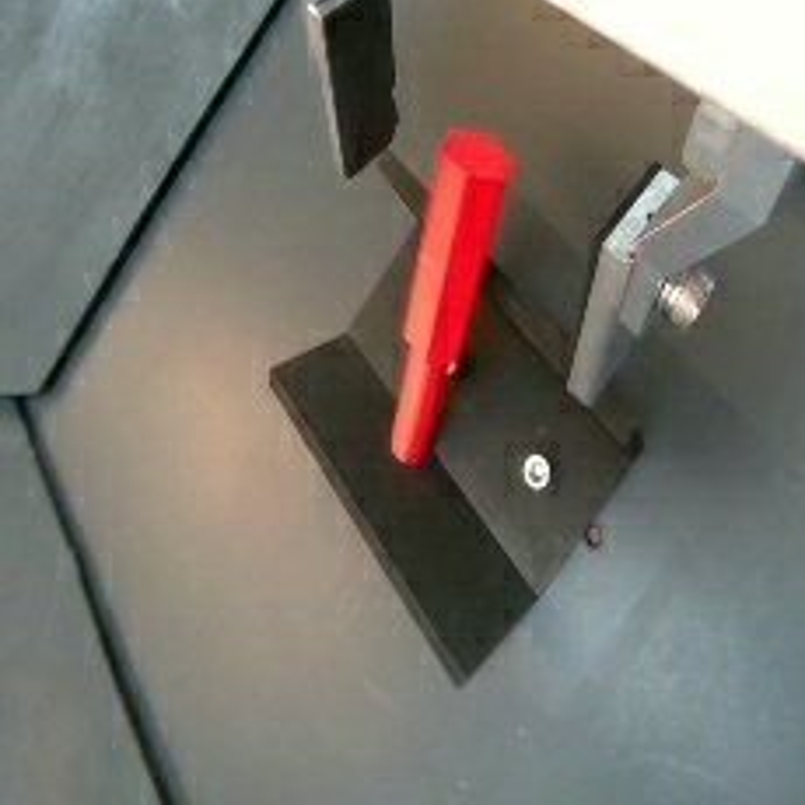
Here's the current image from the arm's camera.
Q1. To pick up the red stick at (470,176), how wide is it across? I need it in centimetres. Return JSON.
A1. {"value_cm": 1.9}

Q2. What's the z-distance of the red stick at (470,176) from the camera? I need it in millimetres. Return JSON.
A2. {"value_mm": 150}

